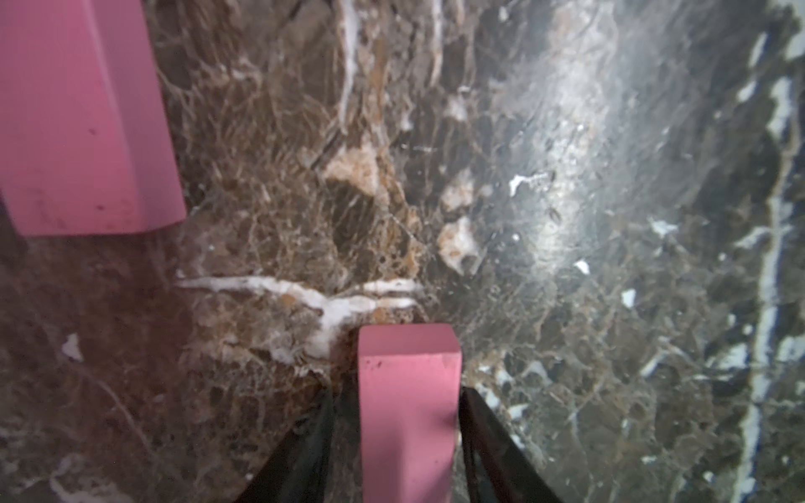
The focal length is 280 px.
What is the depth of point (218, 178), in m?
0.076
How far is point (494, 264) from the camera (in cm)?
8.6
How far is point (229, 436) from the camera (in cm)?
9.9
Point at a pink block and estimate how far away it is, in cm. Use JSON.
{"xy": [409, 357], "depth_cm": 7.4}
